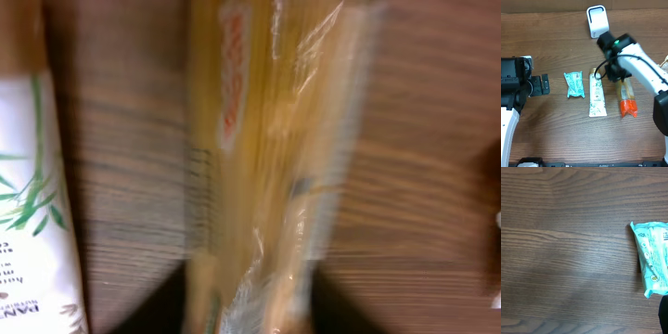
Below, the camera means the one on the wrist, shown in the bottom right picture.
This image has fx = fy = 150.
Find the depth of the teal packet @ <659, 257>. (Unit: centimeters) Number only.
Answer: 25.0
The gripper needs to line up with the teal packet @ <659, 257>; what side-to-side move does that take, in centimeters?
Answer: right: 13.6
